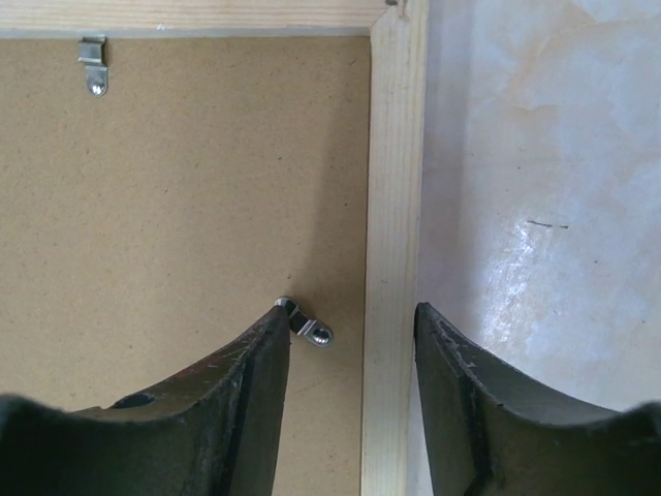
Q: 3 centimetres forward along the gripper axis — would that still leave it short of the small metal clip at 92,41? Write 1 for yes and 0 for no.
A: 1
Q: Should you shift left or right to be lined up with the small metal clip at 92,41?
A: Left.
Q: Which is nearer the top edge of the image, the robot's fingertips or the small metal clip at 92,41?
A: The small metal clip at 92,41.
